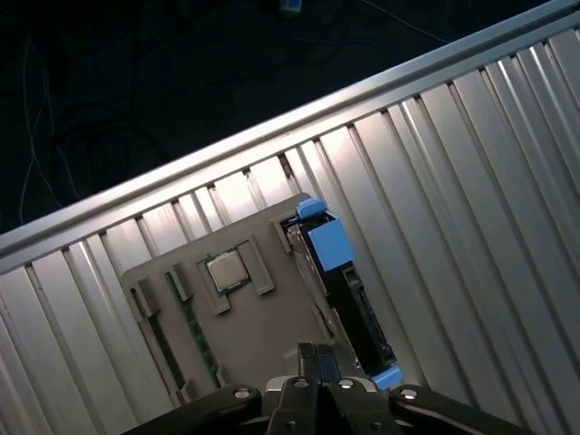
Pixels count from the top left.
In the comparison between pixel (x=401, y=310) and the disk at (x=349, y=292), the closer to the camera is the disk at (x=349, y=292).
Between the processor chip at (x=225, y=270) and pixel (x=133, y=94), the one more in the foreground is the processor chip at (x=225, y=270).
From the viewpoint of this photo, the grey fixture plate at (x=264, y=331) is 35.8 cm away.
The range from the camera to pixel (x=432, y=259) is 37.6 cm.
